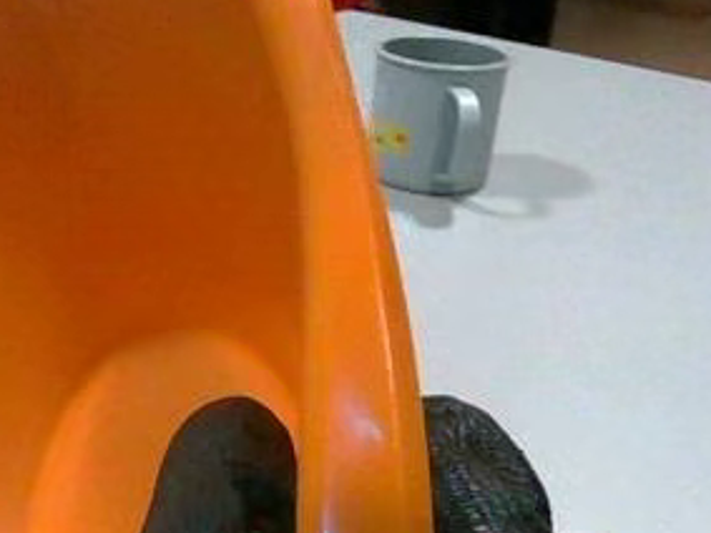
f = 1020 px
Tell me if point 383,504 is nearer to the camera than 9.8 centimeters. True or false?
True.
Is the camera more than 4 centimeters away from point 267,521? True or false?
True.
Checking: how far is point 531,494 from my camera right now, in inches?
Close to 3.0 inches.
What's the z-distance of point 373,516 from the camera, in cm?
The depth is 6.1 centimeters.
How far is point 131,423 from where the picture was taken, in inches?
Roughly 6.3 inches from the viewpoint.
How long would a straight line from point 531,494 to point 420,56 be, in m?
Roughly 0.580 meters.
